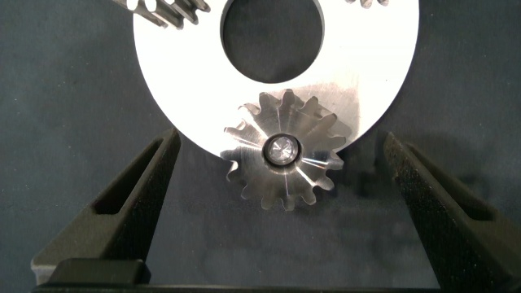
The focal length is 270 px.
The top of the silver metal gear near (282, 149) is 1.8 inches above the table.
